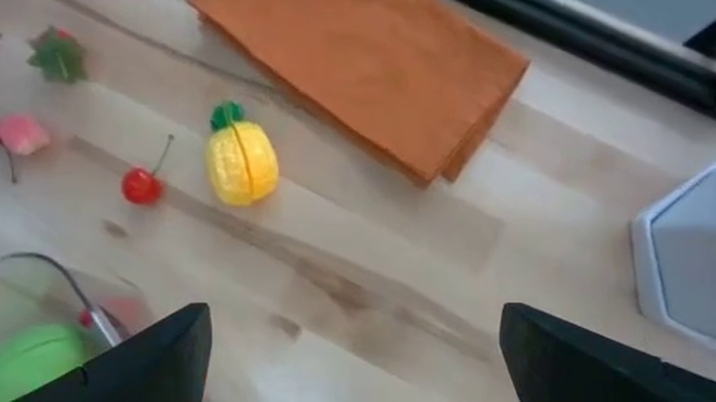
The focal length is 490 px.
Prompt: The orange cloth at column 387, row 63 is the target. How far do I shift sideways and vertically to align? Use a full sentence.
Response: Getting the TCP in line with the orange cloth at column 387, row 63 takes 3.4 centimeters right and 5.5 centimeters up.

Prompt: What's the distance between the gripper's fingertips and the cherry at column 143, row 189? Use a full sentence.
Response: From the end effector fingertips to the cherry at column 143, row 189 it is 27.5 centimeters.

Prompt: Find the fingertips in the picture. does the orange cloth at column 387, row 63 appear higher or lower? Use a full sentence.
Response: The orange cloth at column 387, row 63 is higher in the picture.

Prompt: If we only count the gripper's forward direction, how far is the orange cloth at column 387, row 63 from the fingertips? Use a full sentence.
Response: The forward offset of the orange cloth at column 387, row 63 from the gripper's fingertips along the tool axis is 28.3 centimeters.

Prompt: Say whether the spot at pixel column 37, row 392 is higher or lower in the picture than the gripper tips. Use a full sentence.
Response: In the picture, the spot at pixel column 37, row 392 appears lower than the gripper tips.

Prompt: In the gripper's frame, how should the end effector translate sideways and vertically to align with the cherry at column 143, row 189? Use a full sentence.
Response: To line the gripper up with the cherry at column 143, row 189 in its own frame, it should move 14.0 centimeters left and 2.8 centimeters down.

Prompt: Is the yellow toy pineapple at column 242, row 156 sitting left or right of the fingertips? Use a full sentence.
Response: Relative to the gripper, the yellow toy pineapple at column 242, row 156 is on the left.

